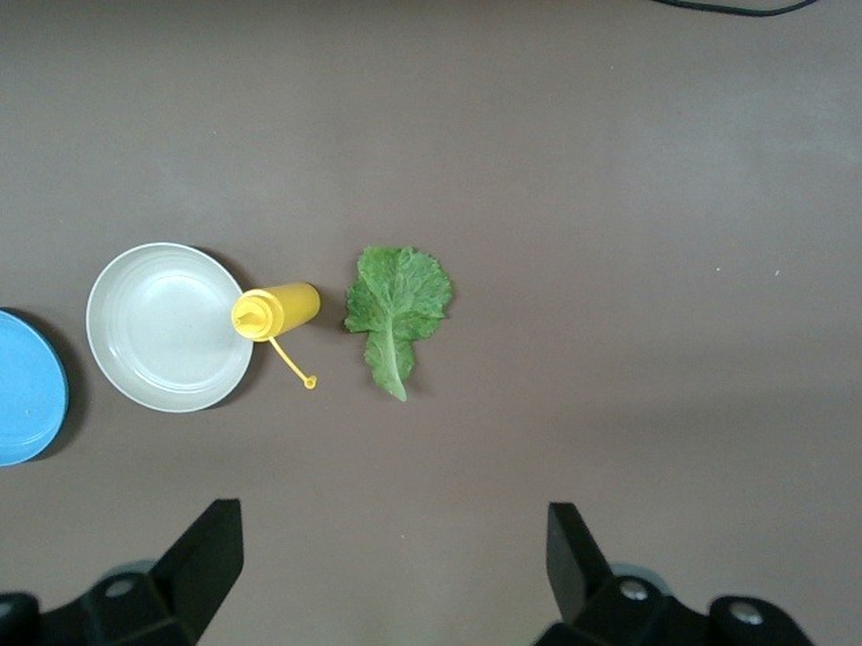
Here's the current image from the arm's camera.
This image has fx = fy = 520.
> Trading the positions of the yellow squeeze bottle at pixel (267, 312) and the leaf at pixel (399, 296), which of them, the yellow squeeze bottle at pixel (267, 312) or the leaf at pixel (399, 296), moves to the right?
The yellow squeeze bottle
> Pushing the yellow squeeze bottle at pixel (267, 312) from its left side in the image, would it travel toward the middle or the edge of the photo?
The middle
